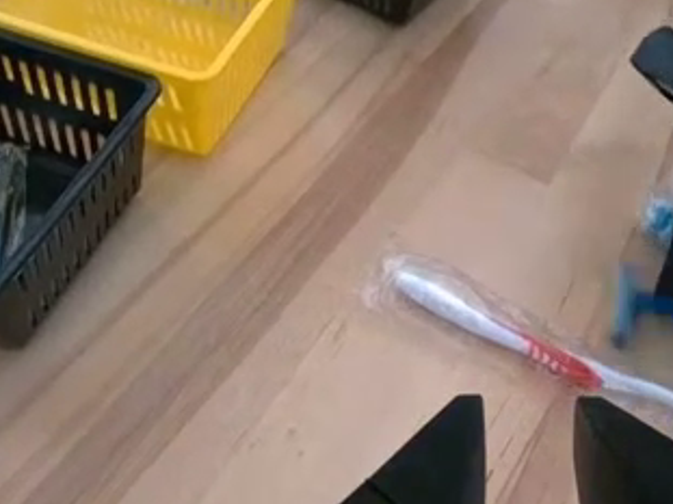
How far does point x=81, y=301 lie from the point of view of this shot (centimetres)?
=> 28.5 cm
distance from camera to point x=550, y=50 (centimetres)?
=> 40.0 cm
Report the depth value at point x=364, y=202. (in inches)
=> 12.7 in
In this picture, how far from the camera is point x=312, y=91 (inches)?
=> 14.4 in
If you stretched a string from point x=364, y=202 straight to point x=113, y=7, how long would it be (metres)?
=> 0.175 m
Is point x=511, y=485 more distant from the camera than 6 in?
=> Yes
